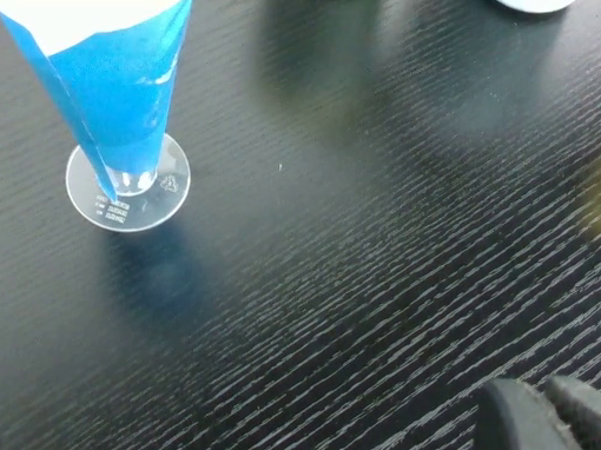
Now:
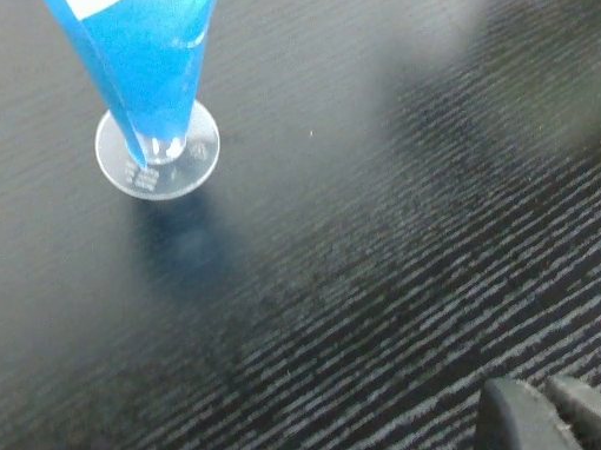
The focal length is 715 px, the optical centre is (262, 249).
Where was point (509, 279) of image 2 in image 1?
[475, 311]
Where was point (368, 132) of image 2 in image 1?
[336, 165]
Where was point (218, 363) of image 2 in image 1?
[188, 398]
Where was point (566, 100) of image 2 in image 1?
[528, 135]
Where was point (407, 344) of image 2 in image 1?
[375, 377]
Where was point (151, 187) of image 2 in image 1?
[121, 220]
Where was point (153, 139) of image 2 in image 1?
[123, 173]
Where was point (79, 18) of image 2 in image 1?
[46, 55]
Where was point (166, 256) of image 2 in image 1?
[136, 289]
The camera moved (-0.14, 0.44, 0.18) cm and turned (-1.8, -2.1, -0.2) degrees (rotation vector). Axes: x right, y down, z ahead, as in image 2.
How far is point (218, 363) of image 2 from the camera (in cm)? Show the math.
Match in image 1: (188, 398)
Lens distortion: small
With the camera's turn undone = (188, 398) rotated by (1.8, 2.1, 0.2) degrees = (214, 374)
Disparity in y = 374 - 363 = 11 px
Pixels from centre = 374 - 249 = 125 px
Depth = (focal length * move down - pixels from centre * move ahead) / disparity = (715 * 0.44 - 125 * 0.18) / 11 = (314.6 - 22.5) / 11 = 292.1 / 11 = 26.6 cm
